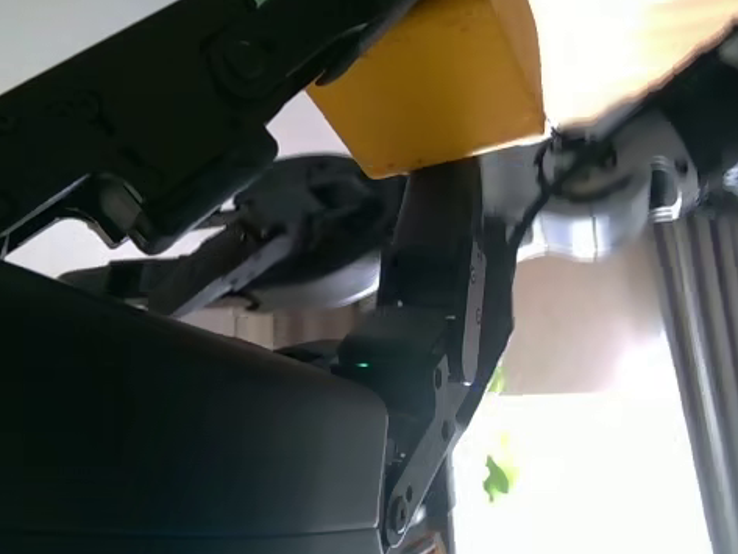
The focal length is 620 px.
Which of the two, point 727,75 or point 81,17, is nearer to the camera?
point 727,75

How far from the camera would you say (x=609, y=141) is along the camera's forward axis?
0.255m

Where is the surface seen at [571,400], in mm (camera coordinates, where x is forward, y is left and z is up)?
(1599, -512, -311)

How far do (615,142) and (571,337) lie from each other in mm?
1429

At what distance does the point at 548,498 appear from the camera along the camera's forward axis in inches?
63.09

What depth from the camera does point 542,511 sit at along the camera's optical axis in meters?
1.605

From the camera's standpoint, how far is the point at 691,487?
154.9 centimetres

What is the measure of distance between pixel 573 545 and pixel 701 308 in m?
0.669

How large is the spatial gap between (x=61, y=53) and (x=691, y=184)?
0.331m

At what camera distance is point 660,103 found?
0.254 meters

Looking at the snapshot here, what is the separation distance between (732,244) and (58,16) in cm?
161.3

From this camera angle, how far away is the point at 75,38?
1.053 feet

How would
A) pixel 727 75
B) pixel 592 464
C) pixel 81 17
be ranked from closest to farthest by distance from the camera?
pixel 727 75 → pixel 81 17 → pixel 592 464

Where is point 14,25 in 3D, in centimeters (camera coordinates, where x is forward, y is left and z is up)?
(30.5, 18.7, 13.2)

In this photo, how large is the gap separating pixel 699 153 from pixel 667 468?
152.7cm

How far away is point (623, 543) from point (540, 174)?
5.195ft

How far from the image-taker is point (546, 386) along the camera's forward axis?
1.612 metres

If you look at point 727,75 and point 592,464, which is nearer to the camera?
point 727,75

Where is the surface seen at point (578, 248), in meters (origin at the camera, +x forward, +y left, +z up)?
(0.279, -0.093, 0.013)

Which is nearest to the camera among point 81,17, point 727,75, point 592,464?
point 727,75

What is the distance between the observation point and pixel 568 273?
1606mm

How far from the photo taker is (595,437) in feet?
5.209
